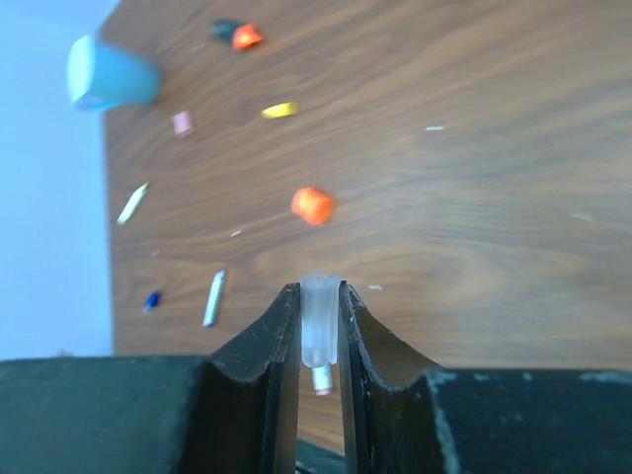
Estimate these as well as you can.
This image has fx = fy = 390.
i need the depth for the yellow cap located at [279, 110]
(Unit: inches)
about 16.0 in

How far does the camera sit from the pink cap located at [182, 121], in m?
about 0.556 m

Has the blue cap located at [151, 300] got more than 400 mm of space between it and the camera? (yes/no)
yes

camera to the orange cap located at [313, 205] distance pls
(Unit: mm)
about 367 mm

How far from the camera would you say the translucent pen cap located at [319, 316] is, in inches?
about 5.9 in

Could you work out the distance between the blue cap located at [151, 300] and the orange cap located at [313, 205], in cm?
about 39.5 cm

